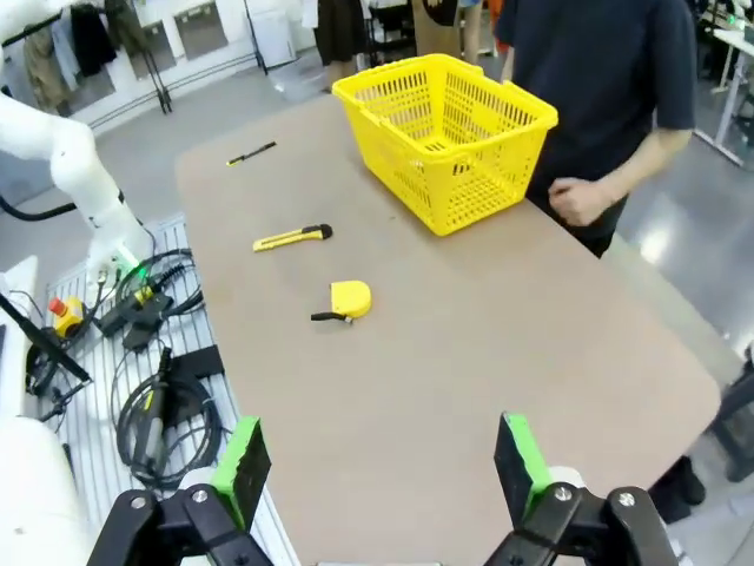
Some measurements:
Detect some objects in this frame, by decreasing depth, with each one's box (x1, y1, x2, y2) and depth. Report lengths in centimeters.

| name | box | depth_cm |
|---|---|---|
| red emergency stop button | [48, 297, 67, 317] | 79.5 |
| yellow utility knife | [253, 224, 333, 252] | 73.8 |
| yellow plastic basket | [333, 54, 557, 236] | 59.0 |

